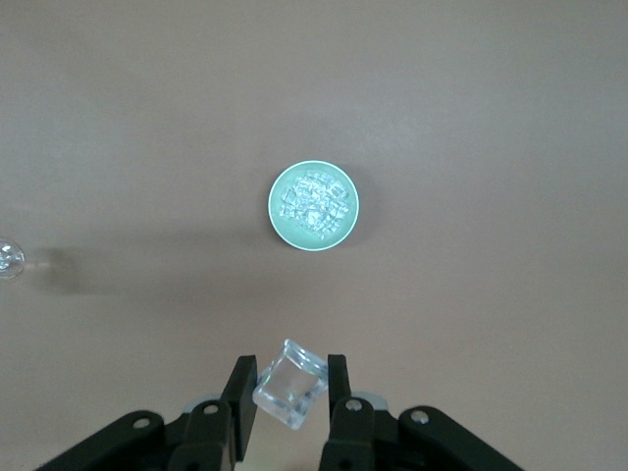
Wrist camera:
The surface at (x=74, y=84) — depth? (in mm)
About 582 mm.
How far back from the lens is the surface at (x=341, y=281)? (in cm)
It's about 63.2 cm away.
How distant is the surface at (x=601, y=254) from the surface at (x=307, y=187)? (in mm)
498 mm
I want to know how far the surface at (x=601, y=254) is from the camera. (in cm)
The depth is 62.2 cm.
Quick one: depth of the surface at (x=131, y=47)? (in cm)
Depth: 57.2 cm.
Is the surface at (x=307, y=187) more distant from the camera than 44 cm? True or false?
true
